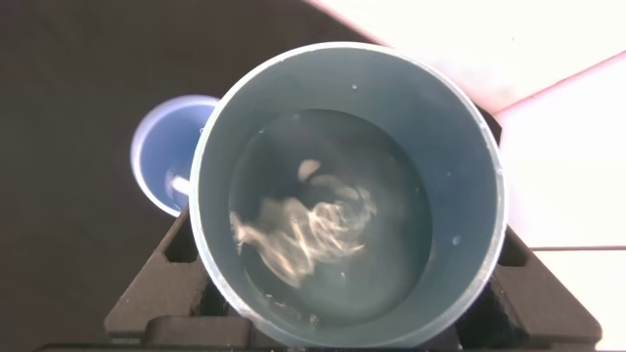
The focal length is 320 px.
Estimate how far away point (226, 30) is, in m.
0.335
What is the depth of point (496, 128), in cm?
45.2
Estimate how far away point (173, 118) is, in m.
0.209
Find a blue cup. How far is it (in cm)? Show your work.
Position in the image: (168, 131)
Opposite edges: (150, 200), (183, 96)
Span in the image = √((183 - 150)² + (200 - 96)²) = 109 px
Physical span ≈ 6.9 cm
Distance from the camera = focal length · physical span / span in the image = 320 · 6.9 / 109 = 20.3 cm
